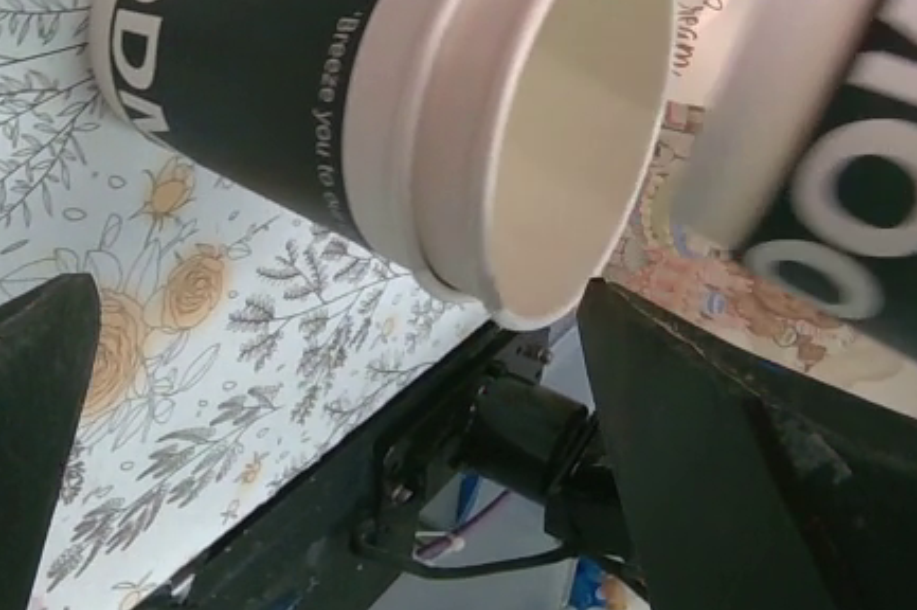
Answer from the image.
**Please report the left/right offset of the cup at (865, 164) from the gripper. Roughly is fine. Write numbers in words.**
seventy-two millimetres to the right

